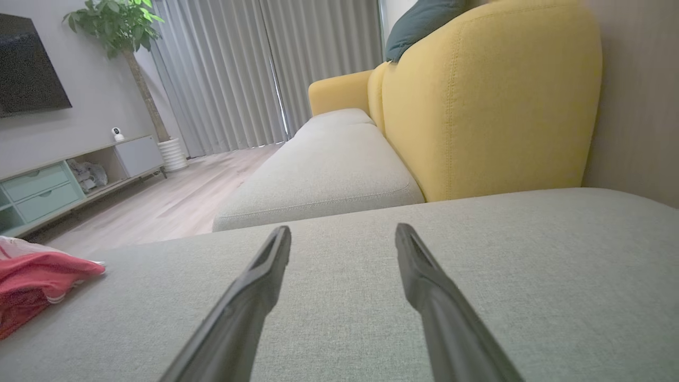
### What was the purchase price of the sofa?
The price of the sofa cannot be determined from the photo.

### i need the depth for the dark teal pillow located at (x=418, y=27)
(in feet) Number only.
3.1

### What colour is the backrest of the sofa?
Yellow.

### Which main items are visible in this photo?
Sofa, pillow, curtains, plant, television, cabinet, red fabric, gripper fingers.

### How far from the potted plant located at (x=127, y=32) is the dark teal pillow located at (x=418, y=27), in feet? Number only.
10.3

